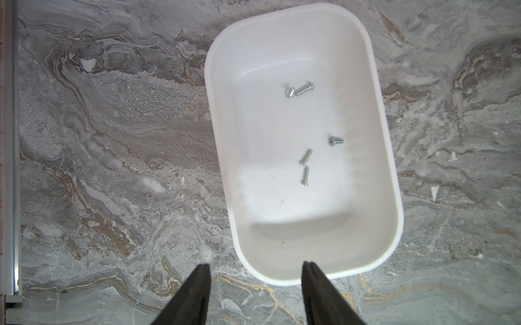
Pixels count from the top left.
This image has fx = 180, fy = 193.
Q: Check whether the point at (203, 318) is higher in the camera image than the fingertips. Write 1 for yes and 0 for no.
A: 0
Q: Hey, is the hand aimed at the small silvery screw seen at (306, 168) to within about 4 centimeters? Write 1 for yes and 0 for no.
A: 0
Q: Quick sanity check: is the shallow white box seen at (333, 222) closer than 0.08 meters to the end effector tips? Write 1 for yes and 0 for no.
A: 0
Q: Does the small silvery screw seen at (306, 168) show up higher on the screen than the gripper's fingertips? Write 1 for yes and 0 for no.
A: 1
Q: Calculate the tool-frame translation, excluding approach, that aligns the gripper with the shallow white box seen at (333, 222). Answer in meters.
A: right 0.097 meters, down 0.074 meters
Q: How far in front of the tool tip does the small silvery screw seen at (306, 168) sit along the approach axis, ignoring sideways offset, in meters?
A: approximately 0.141 meters
